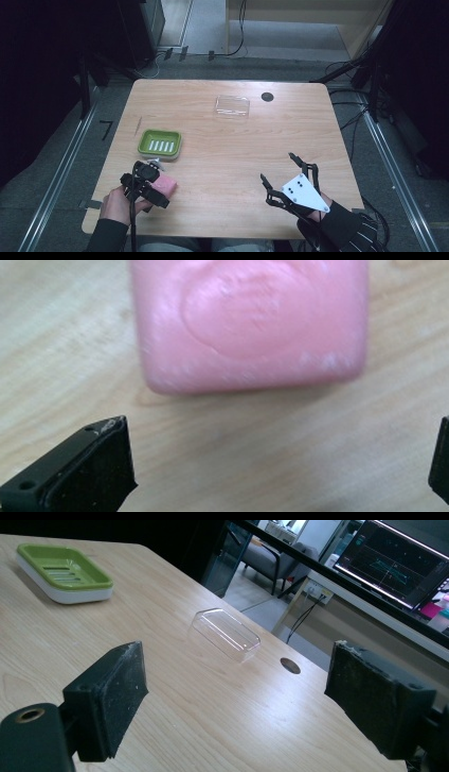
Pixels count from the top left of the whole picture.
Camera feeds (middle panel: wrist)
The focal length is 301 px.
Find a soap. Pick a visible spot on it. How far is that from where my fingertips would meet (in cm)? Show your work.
Where the fingertips would meet: at (276, 439), depth ≈ 11.2 cm
Soap: at (250, 321), depth ≈ 9.6 cm
Forward = object depth - fingertip depth = 9.6 - 11.2 = -1.6 cm
Right of the fingertips ≈ -1.0 cm
Down from the fingertips ≈ -3.9 cm
Total distance = √(forward² + right² + down²) = √((-1.6)² + (-1.0)² + (-3.9)²) = 4.3 cm
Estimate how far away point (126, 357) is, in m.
0.127
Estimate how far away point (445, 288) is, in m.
0.119
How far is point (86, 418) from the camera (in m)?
0.133
